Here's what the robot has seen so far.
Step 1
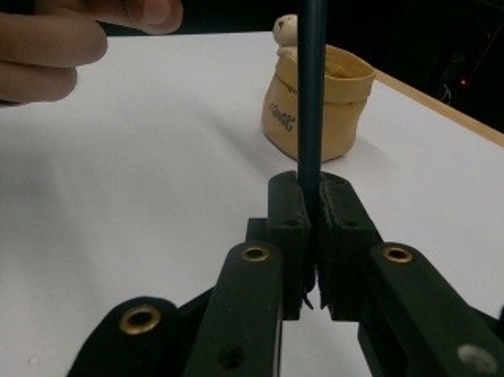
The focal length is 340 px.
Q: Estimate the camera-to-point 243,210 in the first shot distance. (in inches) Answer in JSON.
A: {"value_in": 9.1}
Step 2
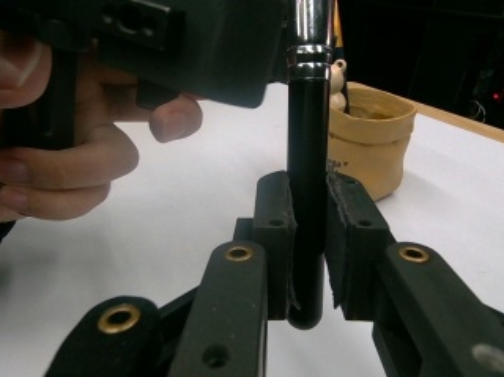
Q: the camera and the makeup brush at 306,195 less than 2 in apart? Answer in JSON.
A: {"value": false}
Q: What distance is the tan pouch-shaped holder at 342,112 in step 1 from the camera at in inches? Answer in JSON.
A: {"value_in": 10.0}
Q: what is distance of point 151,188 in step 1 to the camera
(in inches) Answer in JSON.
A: {"value_in": 9.4}
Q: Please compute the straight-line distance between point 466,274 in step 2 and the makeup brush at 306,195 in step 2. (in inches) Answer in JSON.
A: {"value_in": 7.3}
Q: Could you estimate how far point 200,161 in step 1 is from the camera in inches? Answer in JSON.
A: {"value_in": 10.6}
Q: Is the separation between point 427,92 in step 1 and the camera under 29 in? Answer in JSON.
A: {"value": false}
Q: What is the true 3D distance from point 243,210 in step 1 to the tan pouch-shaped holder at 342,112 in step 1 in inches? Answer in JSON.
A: {"value_in": 4.1}
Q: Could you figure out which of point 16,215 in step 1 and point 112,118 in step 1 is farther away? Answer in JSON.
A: {"value": "point 112,118 in step 1"}
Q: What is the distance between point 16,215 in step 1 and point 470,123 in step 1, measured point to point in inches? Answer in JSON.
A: {"value_in": 20.0}
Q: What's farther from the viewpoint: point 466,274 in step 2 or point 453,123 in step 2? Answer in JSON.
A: {"value": "point 453,123 in step 2"}
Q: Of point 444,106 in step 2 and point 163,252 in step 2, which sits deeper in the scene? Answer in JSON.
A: {"value": "point 444,106 in step 2"}
